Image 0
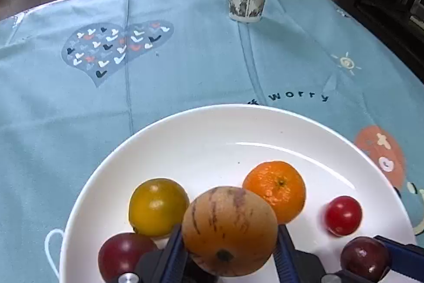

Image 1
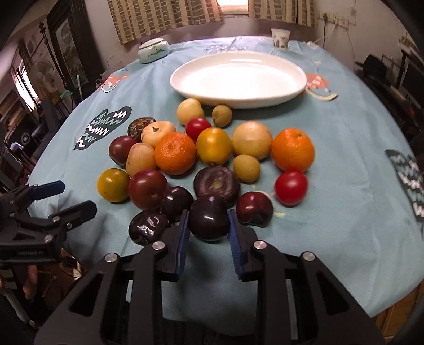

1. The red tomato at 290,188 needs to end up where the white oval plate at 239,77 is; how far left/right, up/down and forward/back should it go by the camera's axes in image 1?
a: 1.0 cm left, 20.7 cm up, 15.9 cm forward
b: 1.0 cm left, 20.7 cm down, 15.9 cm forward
a: 1.0 cm left, 20.7 cm up, 15.9 cm forward
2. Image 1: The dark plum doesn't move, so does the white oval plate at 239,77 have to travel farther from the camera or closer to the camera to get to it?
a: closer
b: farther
a: closer
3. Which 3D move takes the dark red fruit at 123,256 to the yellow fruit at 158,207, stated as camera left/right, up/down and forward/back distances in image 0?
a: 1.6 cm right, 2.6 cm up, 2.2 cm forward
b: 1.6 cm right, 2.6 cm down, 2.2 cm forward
a: 1.6 cm right, 2.6 cm up, 2.2 cm forward
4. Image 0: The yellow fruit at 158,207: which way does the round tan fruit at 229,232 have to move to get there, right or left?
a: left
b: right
a: left
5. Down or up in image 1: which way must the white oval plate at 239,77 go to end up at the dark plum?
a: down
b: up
a: down
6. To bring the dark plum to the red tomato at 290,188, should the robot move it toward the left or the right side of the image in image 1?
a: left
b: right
b: right
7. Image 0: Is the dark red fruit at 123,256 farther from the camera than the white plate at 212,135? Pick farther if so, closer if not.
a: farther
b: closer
b: closer
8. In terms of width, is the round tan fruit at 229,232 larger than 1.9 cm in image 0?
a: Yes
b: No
a: Yes
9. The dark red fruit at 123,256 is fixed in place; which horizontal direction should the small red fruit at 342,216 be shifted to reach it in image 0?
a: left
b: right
a: left
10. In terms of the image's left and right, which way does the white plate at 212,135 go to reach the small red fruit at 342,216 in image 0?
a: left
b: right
b: right
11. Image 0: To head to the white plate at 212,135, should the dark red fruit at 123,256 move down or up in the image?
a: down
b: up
b: up
